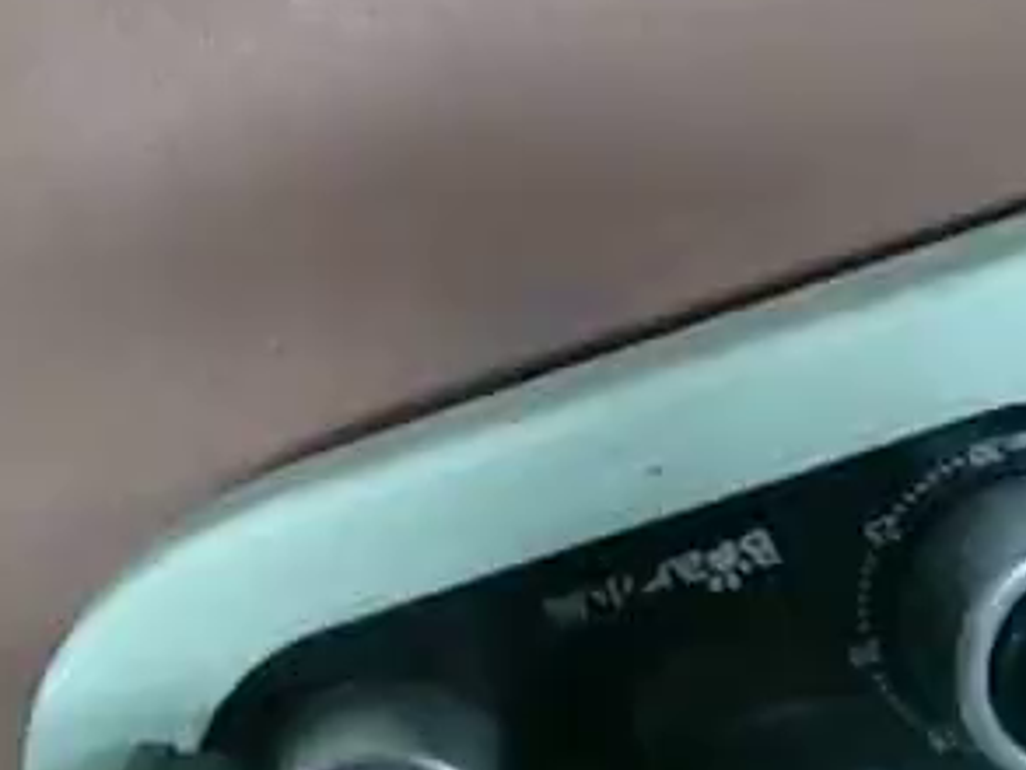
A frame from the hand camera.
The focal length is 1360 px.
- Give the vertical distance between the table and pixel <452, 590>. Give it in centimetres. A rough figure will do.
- approximately 6 cm
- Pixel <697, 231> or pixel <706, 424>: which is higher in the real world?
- pixel <706, 424>
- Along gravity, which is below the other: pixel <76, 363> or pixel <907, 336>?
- pixel <76, 363>
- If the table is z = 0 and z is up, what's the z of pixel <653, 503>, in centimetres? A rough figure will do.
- approximately 6 cm
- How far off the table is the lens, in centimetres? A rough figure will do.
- approximately 22 cm
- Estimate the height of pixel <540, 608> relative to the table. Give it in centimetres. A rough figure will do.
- approximately 6 cm
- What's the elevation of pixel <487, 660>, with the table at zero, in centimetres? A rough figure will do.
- approximately 6 cm
